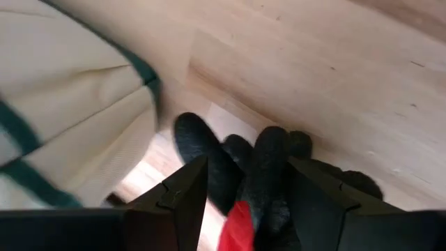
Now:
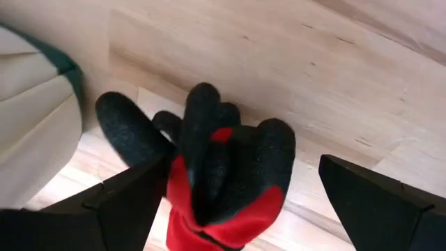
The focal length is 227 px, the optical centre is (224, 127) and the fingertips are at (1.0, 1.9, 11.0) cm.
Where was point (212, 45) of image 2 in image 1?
[292, 72]
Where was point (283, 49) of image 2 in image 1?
[375, 84]
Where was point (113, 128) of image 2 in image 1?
[186, 147]
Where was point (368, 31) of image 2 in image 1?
out of view
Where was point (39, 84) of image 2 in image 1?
[128, 94]
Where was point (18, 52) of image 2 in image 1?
[116, 66]
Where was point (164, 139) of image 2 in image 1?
[231, 163]
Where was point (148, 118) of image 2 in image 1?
[218, 140]
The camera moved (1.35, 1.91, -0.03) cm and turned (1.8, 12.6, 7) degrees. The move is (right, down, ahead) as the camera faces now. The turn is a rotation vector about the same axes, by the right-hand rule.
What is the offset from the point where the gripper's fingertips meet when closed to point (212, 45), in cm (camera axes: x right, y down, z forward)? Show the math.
Same point in image 1: (292, 72)
Lens distortion: small
Without the rotation = (292, 72) rotated by (-1.8, -12.6, -7) degrees = (234, 77)
Disparity in y = 77 - 45 = 32 px
Pixels from centre = 77 - 127 = -50 px
Depth = (focal length * move down - pixels from centre * move ahead) / disparity = (227 * 1.91 - (-50) * (-0.03)) / 32 = (433.57 - 1.5) / 32 = 432.07 / 32 = 13.5 cm
Right of the camera = (x - centre x) * depth / focal length = (212 - 224) * 13.5 / 227 = -0.7 cm
Down from the camera = (y - centre y) * depth / focal length = (45 - 127) * 13.5 / 227 = -4.9 cm
Offset = (right, down, depth) - fingertips = (-0.7, -4.9, 13.5) - (1.0, 1.9, 11.0) = (-1.7, -6.8, 2.5) cm
Is that point where the fingertips would close? no
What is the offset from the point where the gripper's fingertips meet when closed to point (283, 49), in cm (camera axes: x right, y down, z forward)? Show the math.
Same point in image 1: (375, 84)
Lens distortion: small
Without the rotation = (375, 84) rotated by (-1.8, -12.6, -7) degrees = (306, 82)
Disparity in y = 82 - 49 = 33 px
Pixels from centre = 82 - 127 = -45 px
Depth = (focal length * move down - pixels from centre * move ahead) / disparity = (227 * 1.91 - (-45) * (-0.03)) / 33 = (433.57 - 1.35) / 33 = 432.22 / 33 = 13.1 cm
Right of the camera = (x - centre x) * depth / focal length = (283 - 224) * 13.1 / 227 = 3.4 cm
Down from the camera = (y - centre y) * depth / focal length = (49 - 127) * 13.1 / 227 = -4.5 cm
Offset = (right, down, depth) - fingertips = (3.4, -4.5, 13.1) - (1.0, 1.9, 11.0) = (2.4, -6.4, 2.1) cm
Is that point where the fingertips would close? no
